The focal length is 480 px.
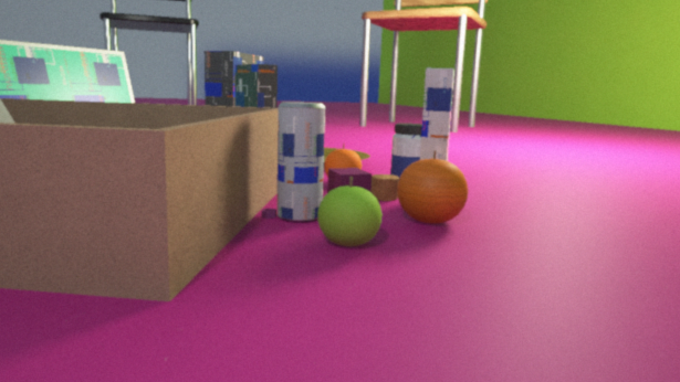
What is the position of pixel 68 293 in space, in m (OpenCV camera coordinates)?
(-0.196, 0.073, 0.339)

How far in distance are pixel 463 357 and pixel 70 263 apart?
0.272m

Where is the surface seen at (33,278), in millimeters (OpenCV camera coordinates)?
(-221, 63, 339)

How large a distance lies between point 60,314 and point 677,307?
17.13 inches

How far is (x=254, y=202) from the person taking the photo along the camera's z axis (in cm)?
55.9

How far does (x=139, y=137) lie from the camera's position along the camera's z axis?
0.311 m

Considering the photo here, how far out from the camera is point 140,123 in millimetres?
711

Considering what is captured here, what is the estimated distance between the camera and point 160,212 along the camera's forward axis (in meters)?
0.321

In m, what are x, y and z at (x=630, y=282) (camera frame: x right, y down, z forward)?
(0.242, 0.076, 0.407)

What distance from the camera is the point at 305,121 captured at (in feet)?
1.679

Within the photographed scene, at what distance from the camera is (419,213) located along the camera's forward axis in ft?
1.756

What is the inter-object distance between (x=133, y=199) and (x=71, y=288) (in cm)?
8.5

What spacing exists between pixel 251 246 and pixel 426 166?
0.701 ft

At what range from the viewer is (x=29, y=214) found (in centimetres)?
32.9

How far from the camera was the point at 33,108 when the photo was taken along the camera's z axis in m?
0.720

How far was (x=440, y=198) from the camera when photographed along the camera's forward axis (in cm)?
52.1
